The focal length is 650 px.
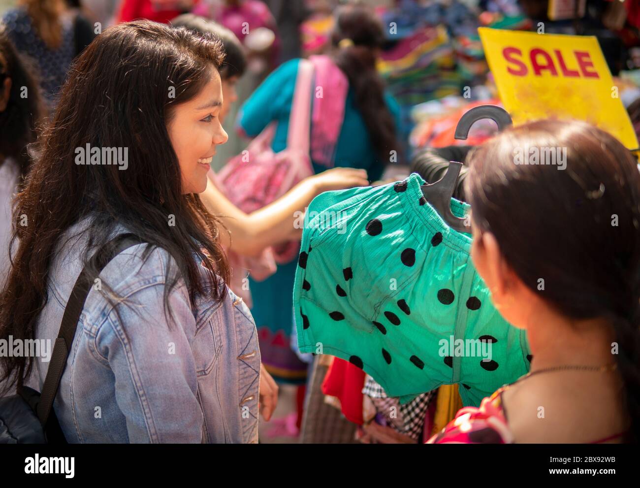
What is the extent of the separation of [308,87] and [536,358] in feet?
6.39

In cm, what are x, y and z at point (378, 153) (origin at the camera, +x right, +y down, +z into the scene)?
(26, -41, 291)

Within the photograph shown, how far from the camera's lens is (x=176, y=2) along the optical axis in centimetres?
392

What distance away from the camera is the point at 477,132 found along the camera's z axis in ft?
9.87

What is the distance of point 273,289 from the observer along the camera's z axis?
9.35 feet

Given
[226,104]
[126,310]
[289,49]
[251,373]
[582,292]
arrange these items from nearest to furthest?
[582,292] → [126,310] → [251,373] → [226,104] → [289,49]

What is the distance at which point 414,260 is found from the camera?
1.30 m

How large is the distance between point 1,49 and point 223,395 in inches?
53.5

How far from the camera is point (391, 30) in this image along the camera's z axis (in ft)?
14.5

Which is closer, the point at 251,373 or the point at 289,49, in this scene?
the point at 251,373

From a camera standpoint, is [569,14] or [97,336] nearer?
[97,336]

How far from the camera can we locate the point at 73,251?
48.3 inches

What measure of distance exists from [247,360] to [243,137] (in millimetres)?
1831

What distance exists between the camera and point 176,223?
4.12 feet

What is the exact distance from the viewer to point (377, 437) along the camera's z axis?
1853mm

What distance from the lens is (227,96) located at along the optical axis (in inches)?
87.6

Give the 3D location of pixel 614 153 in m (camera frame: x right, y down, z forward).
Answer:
(0.44, -0.13, 0.96)

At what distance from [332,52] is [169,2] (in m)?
1.40

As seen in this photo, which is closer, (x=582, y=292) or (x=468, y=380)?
(x=582, y=292)

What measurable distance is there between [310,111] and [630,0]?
1413 millimetres

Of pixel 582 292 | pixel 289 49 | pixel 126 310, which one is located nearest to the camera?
pixel 582 292

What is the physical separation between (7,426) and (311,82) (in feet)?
6.40

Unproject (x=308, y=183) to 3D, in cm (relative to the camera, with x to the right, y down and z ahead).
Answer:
(-3, -17, 181)
